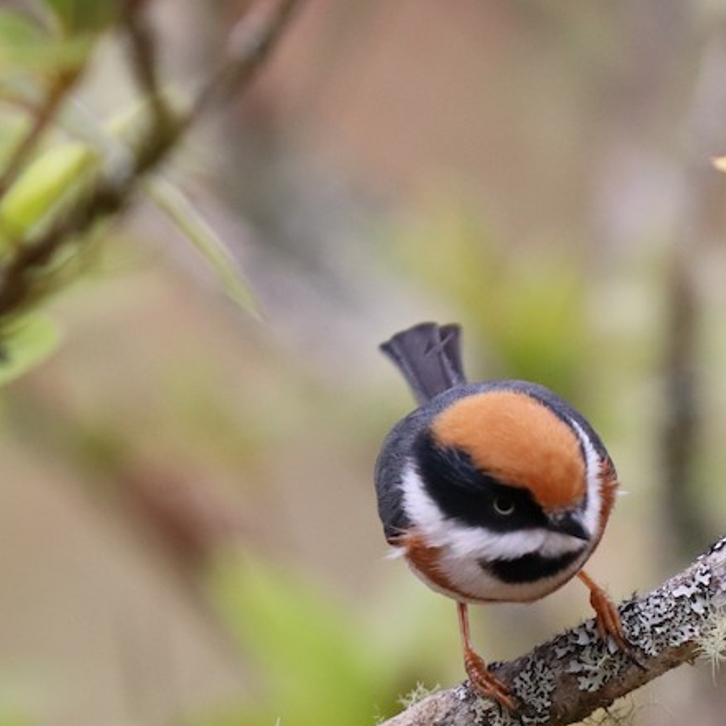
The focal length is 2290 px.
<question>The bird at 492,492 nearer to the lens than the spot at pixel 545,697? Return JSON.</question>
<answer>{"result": false}</answer>
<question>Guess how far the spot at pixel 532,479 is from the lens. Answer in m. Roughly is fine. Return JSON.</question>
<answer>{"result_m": 0.42}</answer>
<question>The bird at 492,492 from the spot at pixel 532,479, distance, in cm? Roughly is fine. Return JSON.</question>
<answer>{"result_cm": 1}</answer>
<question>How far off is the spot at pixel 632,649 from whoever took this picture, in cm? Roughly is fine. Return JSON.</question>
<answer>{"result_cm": 36}</answer>
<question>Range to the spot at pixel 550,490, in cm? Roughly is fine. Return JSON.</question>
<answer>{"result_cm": 42}</answer>
